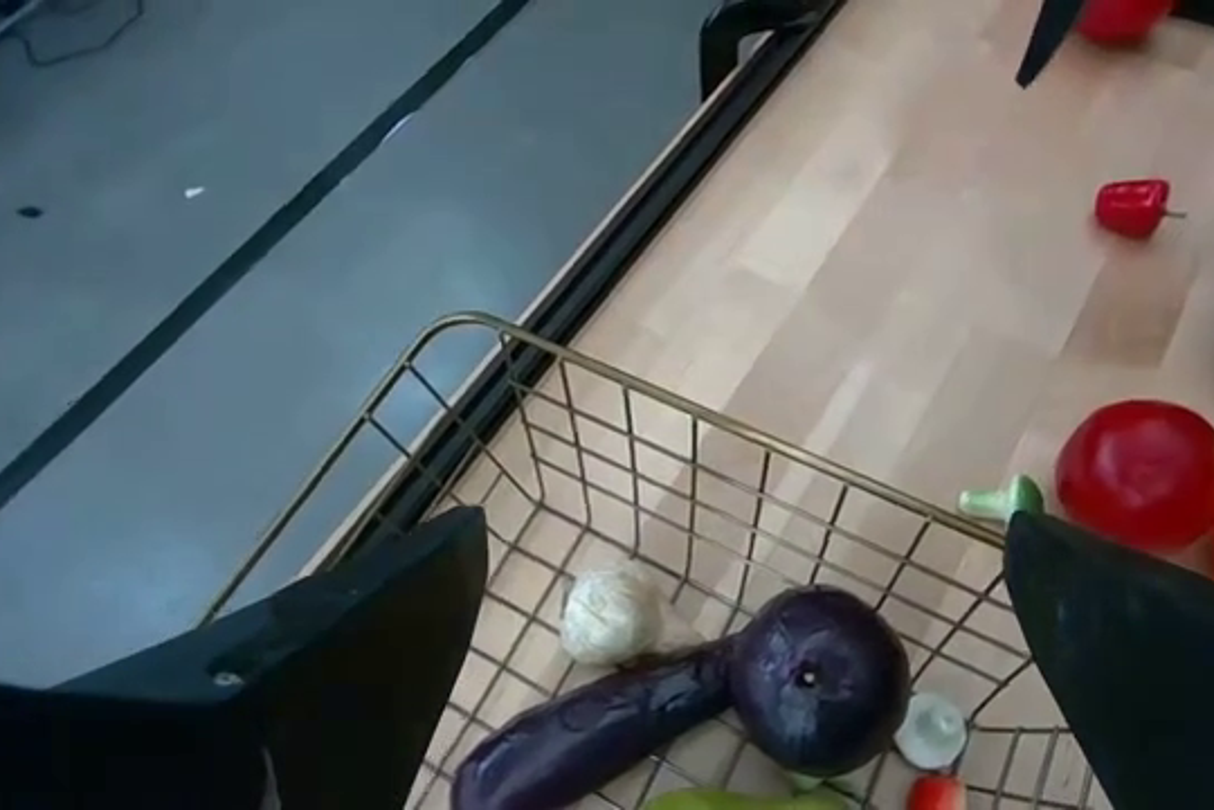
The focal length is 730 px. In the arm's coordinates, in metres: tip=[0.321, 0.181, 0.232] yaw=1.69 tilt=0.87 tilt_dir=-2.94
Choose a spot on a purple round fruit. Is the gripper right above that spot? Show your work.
Purple round fruit: at (819, 655)
Spot straight below the gripper: (763, 706)
Gap right in the picture ≈ 0.021 m
Gap up in the picture ≈ 0.016 m
Picture right, in the arm's axes = (cos(yaw), sin(yaw)) = (cos(1.69), sin(1.69)) = (-0.119, 0.993)
Picture up, in the arm's axes = (-sin(yaw), cos(yaw)) = (-0.993, -0.119)
Move = gap right × picture right + gap up × picture up = 0.021 × (-0.119, 0.993) + 0.016 × (-0.993, -0.119) = (-0.018, 0.019) m
New position = tip + move = (0.321, 0.181) + (-0.018, 0.019) = (0.303, 0.200) m
Distance to move = √((-0.018)² + 0.019²) = 0.026 m
Lined up (within 0.02 m)? 0.026 ≥ 0.02, so no
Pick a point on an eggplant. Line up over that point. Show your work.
Eggplant: at (574, 741)
Spot straight below the gripper: (763, 706)
Gap right in the picture ≈ -0.076 m
Gap up in the picture ≈ -0.010 m
Picture right, in the arm's axes = (cos(yaw), sin(yaw)) = (cos(1.69), sin(1.69)) = (-0.119, 0.993)
Picture up, in the arm's axes = (-sin(yaw), cos(yaw)) = (-0.993, -0.119)
Move = gap right × picture right + gap up × picture up = -0.076 × (-0.119, 0.993) + (-0.010) × (-0.993, -0.119) = (0.019, -0.074) m
New position = tip + move = (0.321, 0.181) + (0.019, -0.074) = (0.340, 0.107) m
Distance to move = √(0.019² + (-0.074)²) = 0.076 m
Already lined up (within 0.02 m)? 0.076 ≥ 0.02, so no
